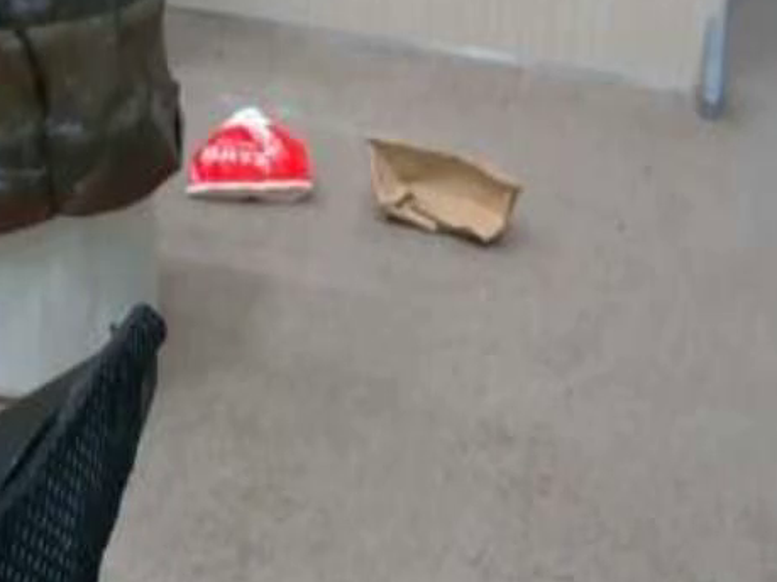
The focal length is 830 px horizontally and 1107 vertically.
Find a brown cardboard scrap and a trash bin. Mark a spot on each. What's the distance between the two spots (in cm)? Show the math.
Brown cardboard scrap: pixel (446, 190), depth ≈ 103.4 cm
Trash bin: pixel (27, 156), depth ≈ 62.8 cm
Offset in the image plane ≈ 31.6 cm
Depth offset = 103.4 − 62.8 = 40.6 cm
Straight-line distance = √(offset in the image plane² + depth offset²) = √(31.6² + 40.6²) = 51.4 cm
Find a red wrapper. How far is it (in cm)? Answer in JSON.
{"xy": [247, 156], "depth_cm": 106.7}
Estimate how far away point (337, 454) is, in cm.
70.7
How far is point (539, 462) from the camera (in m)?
0.719
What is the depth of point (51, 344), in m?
0.709
